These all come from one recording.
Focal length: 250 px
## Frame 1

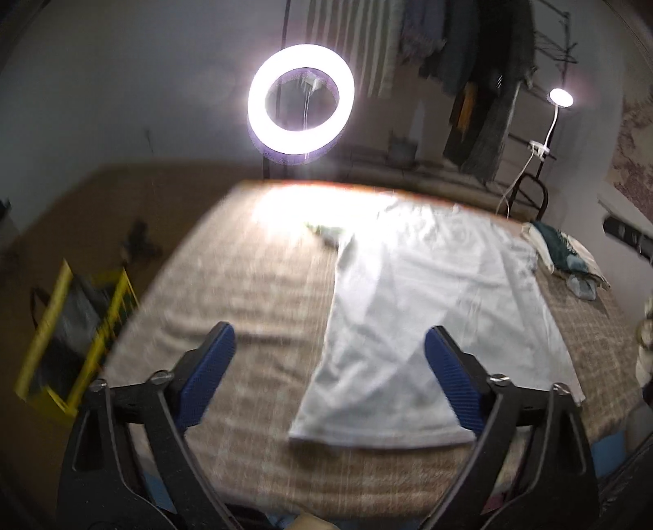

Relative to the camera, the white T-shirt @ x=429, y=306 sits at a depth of 32 centimeters.
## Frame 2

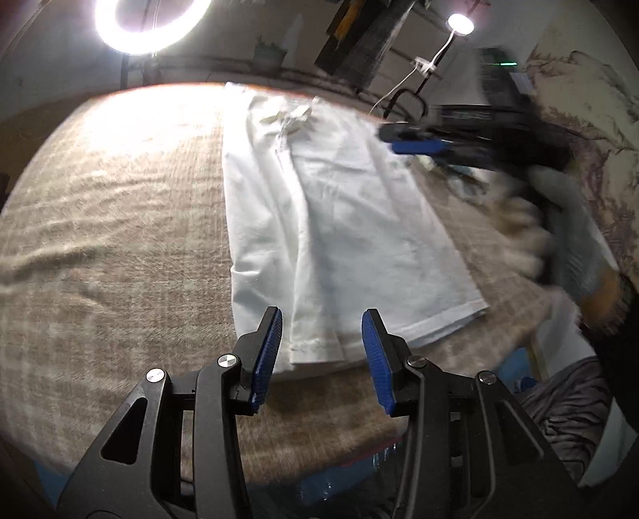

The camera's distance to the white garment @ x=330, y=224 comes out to 26 centimeters.
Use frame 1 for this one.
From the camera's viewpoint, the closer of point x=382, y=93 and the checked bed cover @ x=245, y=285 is the checked bed cover @ x=245, y=285.
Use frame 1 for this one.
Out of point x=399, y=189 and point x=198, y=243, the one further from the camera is point x=399, y=189.
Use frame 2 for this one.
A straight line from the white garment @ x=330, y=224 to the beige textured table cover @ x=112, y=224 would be 23 centimeters long.
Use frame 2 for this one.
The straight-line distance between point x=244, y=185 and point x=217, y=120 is 19 centimeters.
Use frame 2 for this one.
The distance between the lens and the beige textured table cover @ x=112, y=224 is 18 centimeters.
